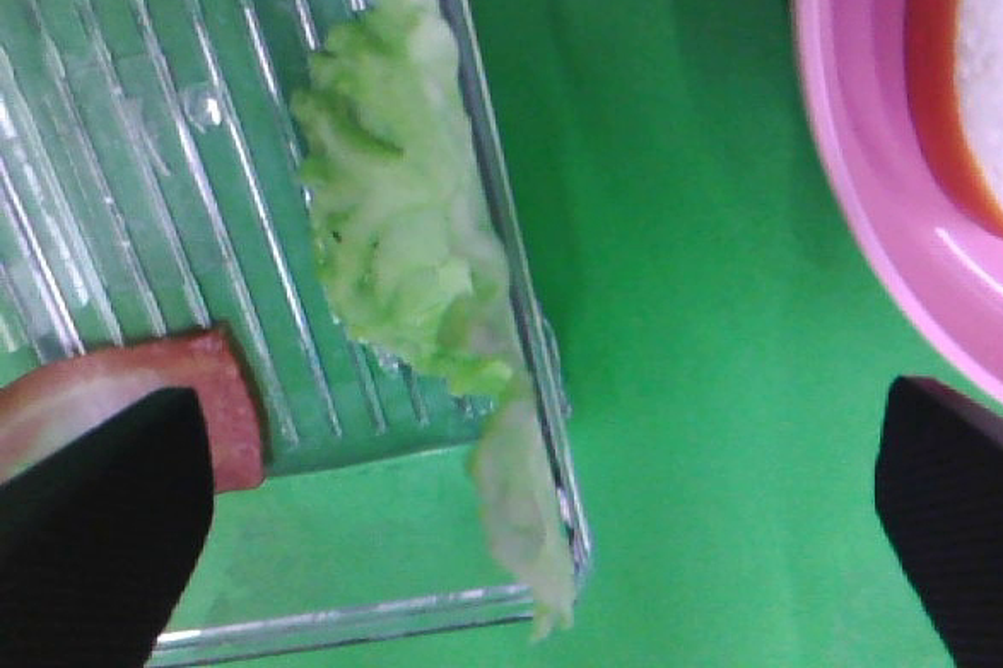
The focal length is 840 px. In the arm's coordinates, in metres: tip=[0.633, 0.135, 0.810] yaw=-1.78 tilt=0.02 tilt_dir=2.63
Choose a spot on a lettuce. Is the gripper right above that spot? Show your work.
Lettuce: at (412, 265)
Where the gripper would land: (540, 235)
Offset right in the image ≈ -0.029 m
Offset up in the image ≈ -0.005 m
Image right, in the arm's axes = (cos(yaw), sin(yaw)) = (cos(-1.78), sin(-1.78)) = (-0.208, -0.978)
Image up, in the arm's axes = (-sin(yaw), cos(yaw)) = (0.978, -0.208)
Move = offset right × image right + offset up × image up = -0.029 × (-0.208, -0.978) + (-0.005) × (0.978, -0.208) = (0.001, 0.029) m
Goal = tip + move = (0.633, 0.135) + (0.001, 0.029) = (0.634, 0.164) m
Length of the move = √(0.001² + 0.029²) = 0.029 m
Lined up (within 0.02 m)? 0.029 ≥ 0.02, so no
